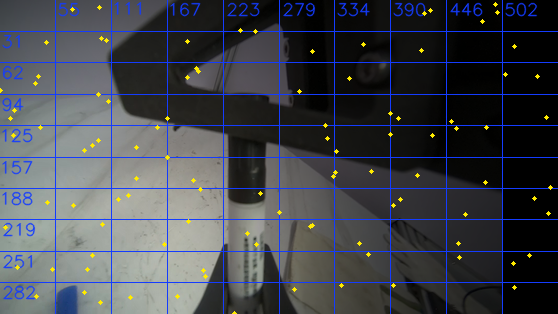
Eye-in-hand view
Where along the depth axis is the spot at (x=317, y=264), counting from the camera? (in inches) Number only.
11.0
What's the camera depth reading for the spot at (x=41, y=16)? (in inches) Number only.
10.1
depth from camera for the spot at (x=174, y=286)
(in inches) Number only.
7.7
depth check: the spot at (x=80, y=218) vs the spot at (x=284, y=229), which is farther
spot at (x=284, y=229)
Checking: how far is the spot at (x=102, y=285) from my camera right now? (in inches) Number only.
6.9
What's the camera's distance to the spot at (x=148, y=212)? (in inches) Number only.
9.5
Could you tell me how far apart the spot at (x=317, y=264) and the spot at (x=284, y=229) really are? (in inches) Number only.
2.7
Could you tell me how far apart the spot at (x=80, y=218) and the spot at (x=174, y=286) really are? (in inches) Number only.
5.3
